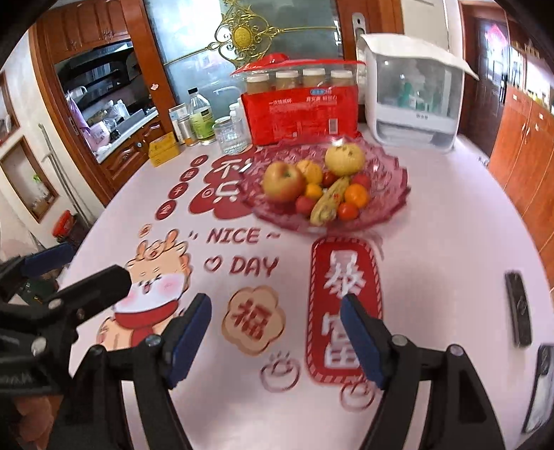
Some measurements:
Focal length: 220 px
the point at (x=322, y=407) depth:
16.7 centimetres
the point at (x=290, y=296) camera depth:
26.8 centimetres
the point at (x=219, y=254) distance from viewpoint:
33.5 centimetres
